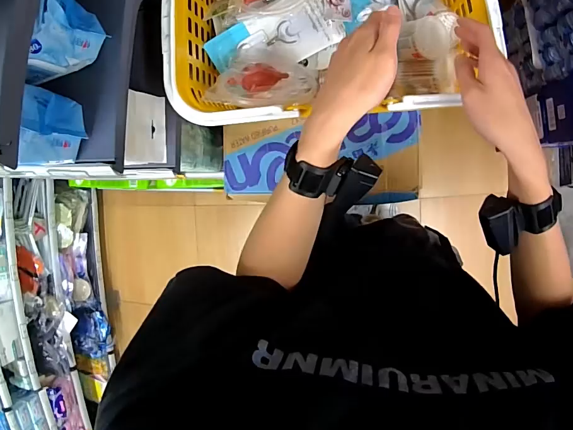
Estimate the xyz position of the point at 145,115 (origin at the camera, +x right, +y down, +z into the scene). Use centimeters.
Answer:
(-21.4, -14.4, 54.6)

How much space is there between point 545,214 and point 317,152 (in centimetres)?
24.6

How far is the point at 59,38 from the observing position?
33.1cm

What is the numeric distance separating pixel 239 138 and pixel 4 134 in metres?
0.570

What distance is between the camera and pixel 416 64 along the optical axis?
496 millimetres

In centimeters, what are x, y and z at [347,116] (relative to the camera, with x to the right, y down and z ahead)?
(5.7, -9.1, 35.2)

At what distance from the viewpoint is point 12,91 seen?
0.238 metres

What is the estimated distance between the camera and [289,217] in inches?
15.97

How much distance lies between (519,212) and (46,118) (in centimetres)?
51.2

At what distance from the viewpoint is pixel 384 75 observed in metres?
0.339

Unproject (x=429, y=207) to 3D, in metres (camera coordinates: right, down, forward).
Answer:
(0.606, -0.020, 1.591)

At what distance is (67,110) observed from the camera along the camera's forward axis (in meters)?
0.380

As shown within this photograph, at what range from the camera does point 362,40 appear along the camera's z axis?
0.352m

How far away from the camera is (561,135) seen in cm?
101.4

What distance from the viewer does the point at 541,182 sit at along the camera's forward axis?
0.330 metres

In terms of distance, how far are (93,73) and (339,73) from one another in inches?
11.36

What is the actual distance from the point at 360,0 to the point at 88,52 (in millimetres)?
378

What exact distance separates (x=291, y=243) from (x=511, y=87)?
0.280m
